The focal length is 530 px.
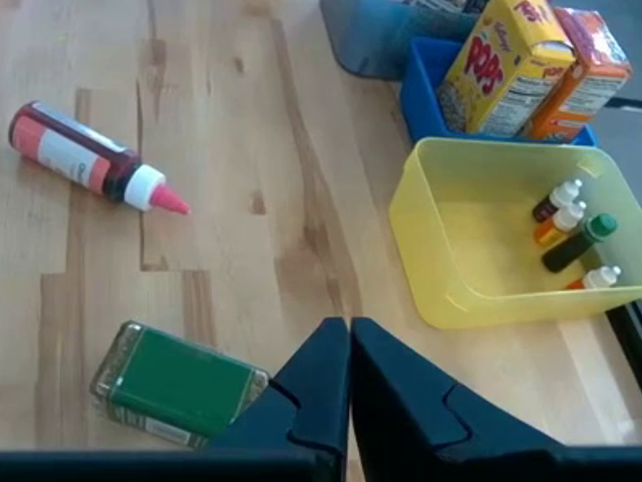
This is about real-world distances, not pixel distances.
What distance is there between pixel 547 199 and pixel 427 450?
43.3cm

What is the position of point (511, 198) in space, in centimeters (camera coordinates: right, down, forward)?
(16.3, -3.6, 45.6)

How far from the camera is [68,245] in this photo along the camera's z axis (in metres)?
0.323

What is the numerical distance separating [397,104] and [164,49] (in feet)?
0.683

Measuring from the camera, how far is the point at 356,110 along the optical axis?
468 mm

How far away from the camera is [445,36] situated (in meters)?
0.465

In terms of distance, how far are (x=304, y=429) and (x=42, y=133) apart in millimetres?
321

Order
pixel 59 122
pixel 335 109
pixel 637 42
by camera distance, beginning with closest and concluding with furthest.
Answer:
1. pixel 59 122
2. pixel 335 109
3. pixel 637 42

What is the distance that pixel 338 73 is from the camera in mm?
488

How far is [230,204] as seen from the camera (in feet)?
1.232

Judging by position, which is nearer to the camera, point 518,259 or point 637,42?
point 518,259

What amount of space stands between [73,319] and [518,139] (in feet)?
1.180

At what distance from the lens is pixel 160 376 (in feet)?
0.845

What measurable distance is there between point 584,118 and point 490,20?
107mm

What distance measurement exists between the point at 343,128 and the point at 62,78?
22.2cm

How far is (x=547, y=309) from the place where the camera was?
366 mm

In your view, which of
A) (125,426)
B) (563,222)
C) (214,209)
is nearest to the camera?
(125,426)

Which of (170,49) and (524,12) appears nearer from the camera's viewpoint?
(524,12)

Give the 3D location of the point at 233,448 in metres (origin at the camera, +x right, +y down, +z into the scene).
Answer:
(-0.010, 0.023, 0.057)

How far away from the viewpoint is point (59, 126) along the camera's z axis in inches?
12.73

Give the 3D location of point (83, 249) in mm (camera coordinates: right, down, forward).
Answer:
(-148, 6, 324)

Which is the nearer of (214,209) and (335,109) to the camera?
(214,209)

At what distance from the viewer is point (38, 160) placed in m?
0.330
